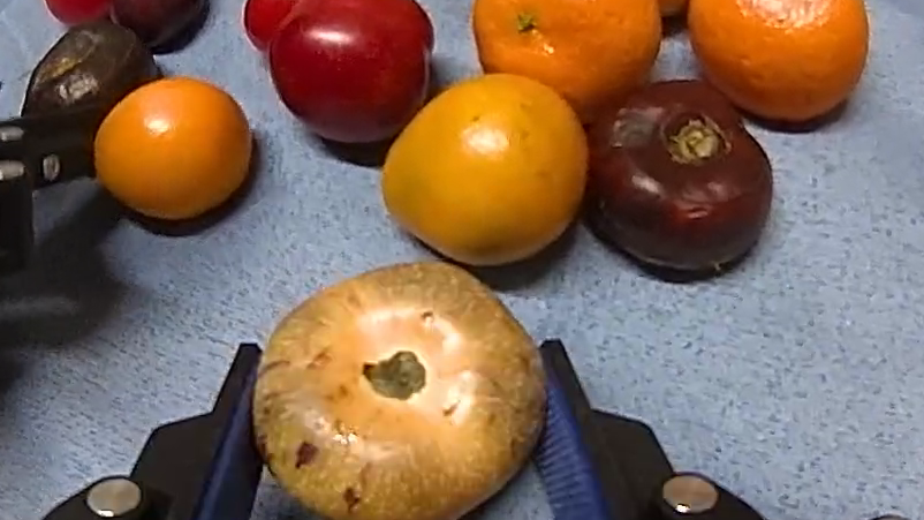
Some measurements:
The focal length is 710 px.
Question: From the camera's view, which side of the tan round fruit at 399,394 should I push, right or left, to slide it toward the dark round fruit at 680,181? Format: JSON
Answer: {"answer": "left"}

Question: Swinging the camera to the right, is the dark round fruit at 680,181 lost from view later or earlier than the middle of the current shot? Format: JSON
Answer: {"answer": "later"}

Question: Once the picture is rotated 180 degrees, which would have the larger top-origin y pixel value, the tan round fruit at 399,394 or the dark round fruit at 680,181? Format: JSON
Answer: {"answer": "the dark round fruit"}

